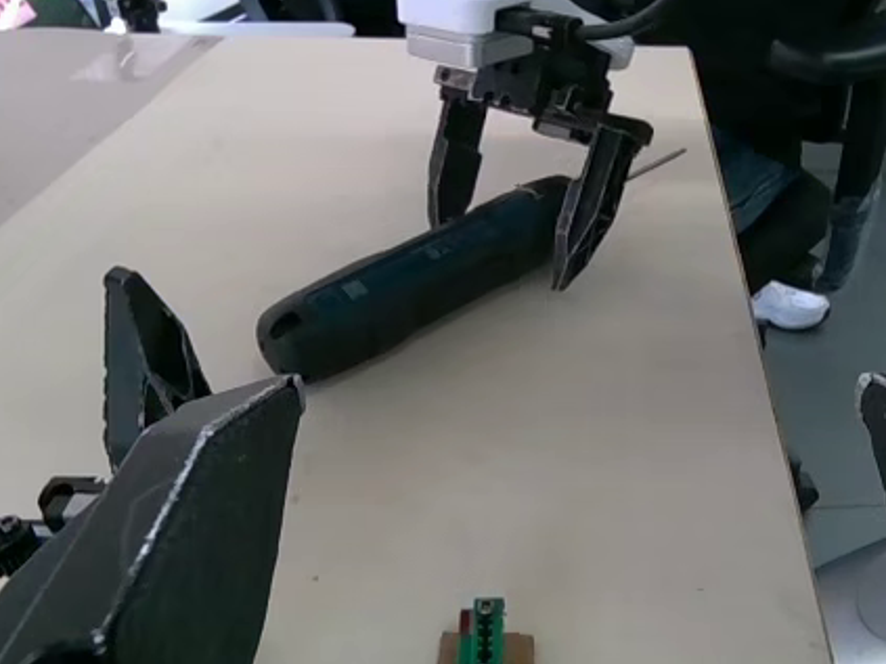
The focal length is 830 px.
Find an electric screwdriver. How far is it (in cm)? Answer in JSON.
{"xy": [367, 306], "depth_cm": 33.6}
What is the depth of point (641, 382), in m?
0.339
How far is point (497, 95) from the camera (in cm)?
35.3
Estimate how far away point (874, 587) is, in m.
0.405
